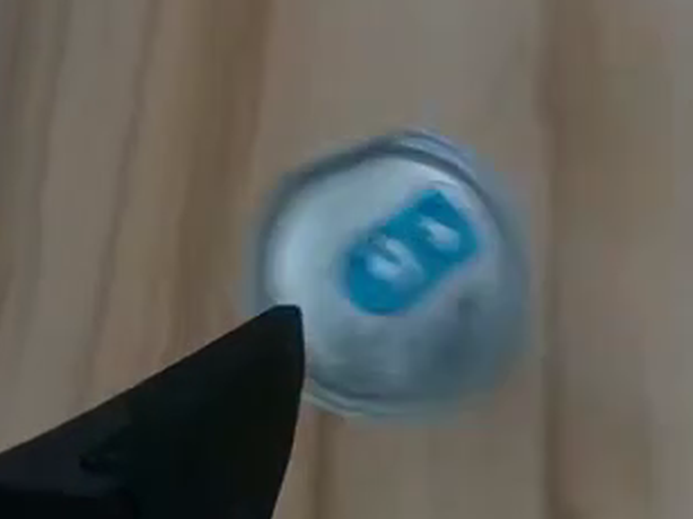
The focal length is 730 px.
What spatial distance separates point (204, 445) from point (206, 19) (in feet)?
0.861

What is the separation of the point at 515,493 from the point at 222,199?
15.2cm

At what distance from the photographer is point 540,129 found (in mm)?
266

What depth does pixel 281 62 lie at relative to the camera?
0.295m

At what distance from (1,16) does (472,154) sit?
0.210 metres

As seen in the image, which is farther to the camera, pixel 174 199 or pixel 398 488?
pixel 174 199

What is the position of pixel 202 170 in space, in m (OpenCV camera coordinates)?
(-0.055, -0.035, 0.294)

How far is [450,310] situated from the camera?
5.11 inches

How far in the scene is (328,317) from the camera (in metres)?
0.134

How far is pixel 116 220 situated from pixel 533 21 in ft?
0.588

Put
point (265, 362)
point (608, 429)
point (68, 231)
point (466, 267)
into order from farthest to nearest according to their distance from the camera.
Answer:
point (68, 231) → point (608, 429) → point (466, 267) → point (265, 362)

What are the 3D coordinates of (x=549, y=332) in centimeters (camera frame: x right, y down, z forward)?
(7.2, 2.6, 25.2)

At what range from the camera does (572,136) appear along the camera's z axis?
262 millimetres

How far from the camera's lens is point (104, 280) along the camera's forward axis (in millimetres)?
295

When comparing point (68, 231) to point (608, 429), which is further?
point (68, 231)

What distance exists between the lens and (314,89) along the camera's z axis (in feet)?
0.950

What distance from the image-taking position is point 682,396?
23.8 cm

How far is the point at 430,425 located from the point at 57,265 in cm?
15.6

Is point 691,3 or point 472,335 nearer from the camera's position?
point 472,335

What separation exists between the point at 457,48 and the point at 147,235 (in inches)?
5.48

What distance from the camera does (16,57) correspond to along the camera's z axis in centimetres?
32.3

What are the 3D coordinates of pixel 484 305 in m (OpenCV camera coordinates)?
(0.025, 0.008, 0.131)

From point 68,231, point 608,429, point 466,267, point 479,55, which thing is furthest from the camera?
point 68,231
